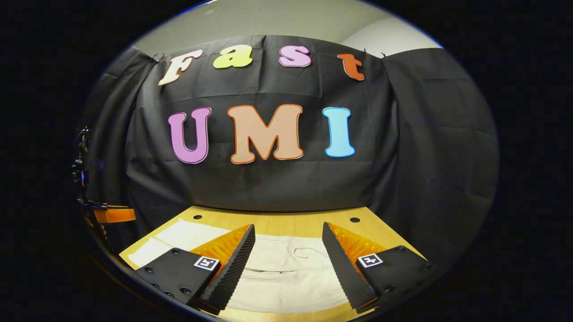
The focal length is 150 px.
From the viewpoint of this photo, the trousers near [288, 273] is 32.1cm away.
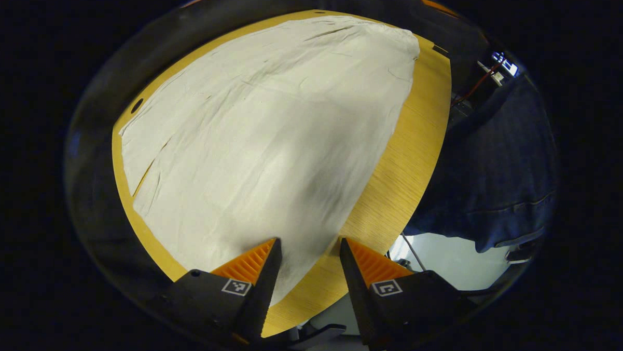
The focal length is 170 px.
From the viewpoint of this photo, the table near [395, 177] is 15.7cm away.
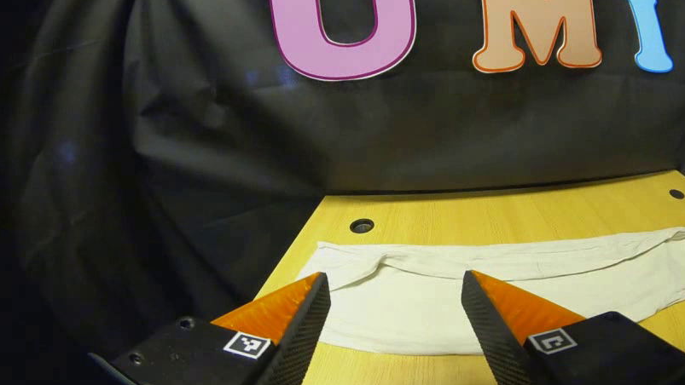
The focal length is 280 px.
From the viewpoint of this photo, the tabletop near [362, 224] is 61.7cm away.
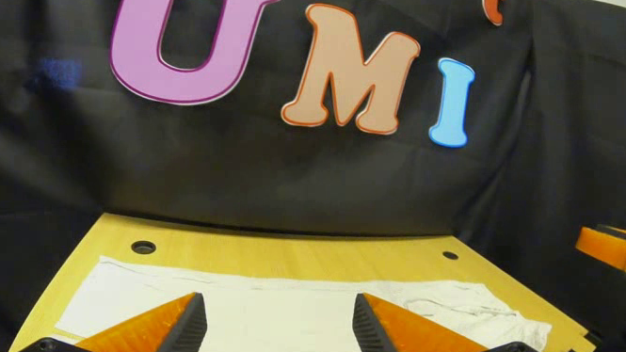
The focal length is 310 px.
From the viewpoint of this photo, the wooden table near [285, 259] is 62.7cm away.
